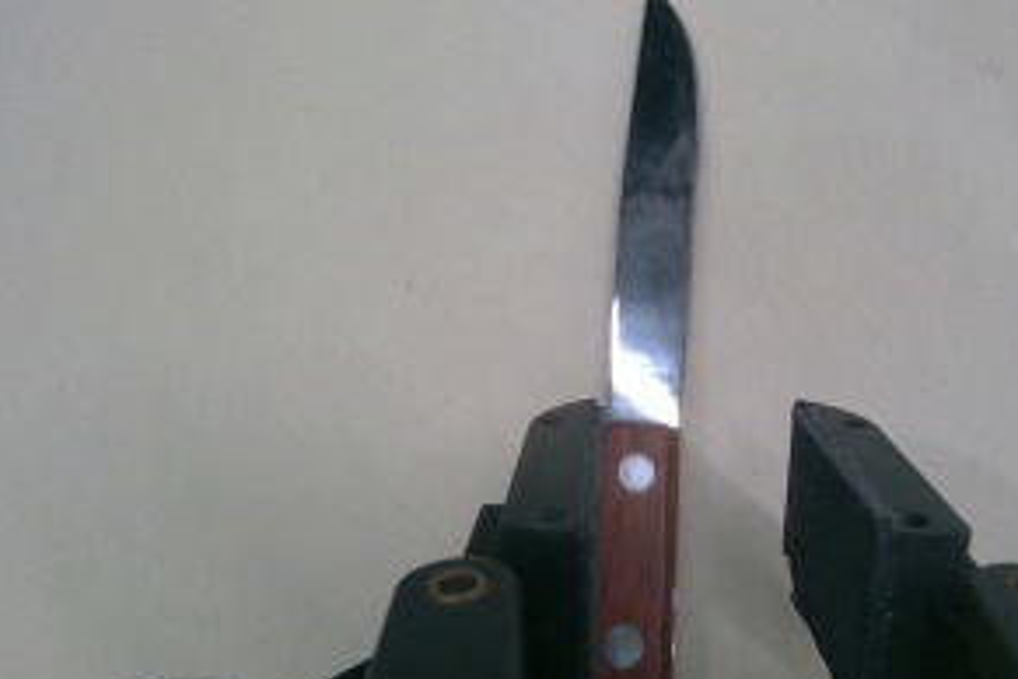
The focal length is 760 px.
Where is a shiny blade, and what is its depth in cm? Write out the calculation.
Position in the image: (655, 243)
Endpoints: (619, 210), (689, 215)
Apparent span = sqrt((689 - 619)**2 + (215 - 210)**2) = 70 px
Physical span ~ 1.4 cm
Distance from the camera = focal length * physical span / apparent span = 760 * 1.4 / 70 = 15.2 cm
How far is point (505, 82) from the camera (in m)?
0.173
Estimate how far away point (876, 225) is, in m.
0.148
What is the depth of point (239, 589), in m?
0.138
